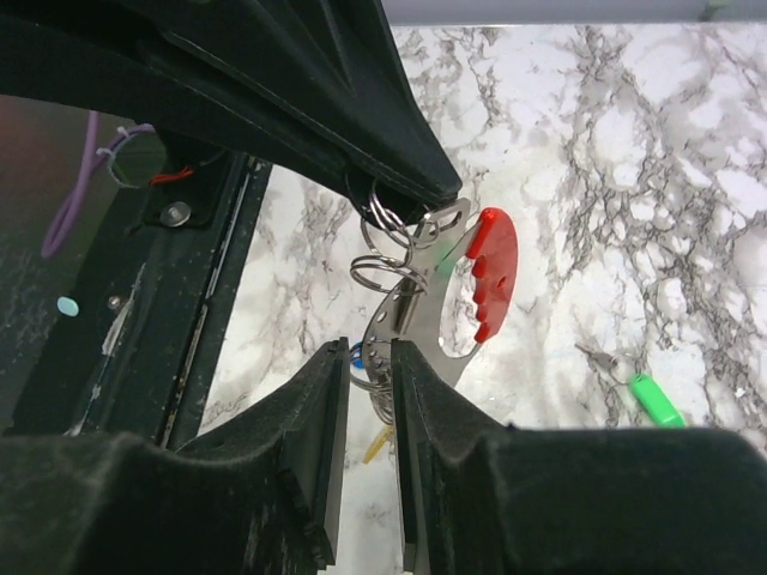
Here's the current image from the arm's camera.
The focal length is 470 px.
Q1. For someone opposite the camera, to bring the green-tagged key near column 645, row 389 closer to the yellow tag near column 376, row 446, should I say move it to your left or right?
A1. right

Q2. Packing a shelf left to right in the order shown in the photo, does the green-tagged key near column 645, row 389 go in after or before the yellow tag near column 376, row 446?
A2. after

